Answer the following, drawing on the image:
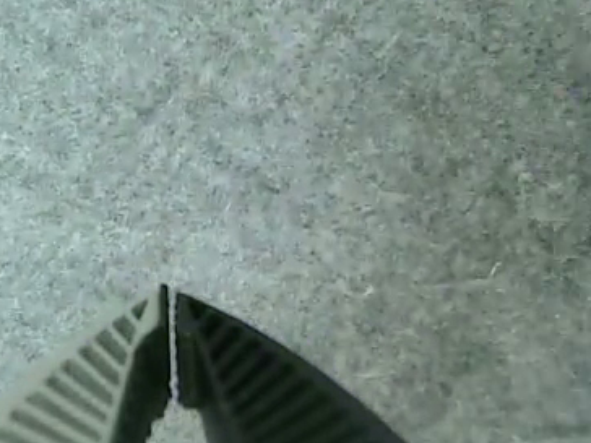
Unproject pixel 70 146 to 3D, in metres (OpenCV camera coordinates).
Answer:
(-0.065, -0.022, 0.208)

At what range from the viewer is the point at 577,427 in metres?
0.27

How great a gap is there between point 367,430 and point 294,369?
0.055ft

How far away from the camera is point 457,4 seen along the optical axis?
212 millimetres

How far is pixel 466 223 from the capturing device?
23.8cm

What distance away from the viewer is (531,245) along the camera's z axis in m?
0.24

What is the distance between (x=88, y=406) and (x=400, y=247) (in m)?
0.15

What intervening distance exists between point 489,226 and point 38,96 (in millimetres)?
144

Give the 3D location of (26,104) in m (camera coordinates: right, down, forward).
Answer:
(-0.076, -0.033, 0.201)

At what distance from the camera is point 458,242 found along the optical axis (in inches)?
9.43

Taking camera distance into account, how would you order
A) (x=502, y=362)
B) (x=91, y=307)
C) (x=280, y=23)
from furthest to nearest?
1. (x=502, y=362)
2. (x=91, y=307)
3. (x=280, y=23)

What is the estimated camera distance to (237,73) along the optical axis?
208 millimetres

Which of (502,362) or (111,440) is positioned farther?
(502,362)

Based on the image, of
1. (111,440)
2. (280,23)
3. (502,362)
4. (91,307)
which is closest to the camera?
(111,440)

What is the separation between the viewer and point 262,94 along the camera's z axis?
212mm

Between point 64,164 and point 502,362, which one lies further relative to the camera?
point 502,362

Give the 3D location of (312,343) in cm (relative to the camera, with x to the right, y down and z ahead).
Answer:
(0.5, 4.0, 24.5)

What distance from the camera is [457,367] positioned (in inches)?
10.11

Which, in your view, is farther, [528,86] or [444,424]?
[444,424]

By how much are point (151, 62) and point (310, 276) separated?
0.08m

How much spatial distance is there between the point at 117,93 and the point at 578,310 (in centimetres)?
16.7

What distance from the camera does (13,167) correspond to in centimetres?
20.7

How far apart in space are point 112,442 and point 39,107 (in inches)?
5.38
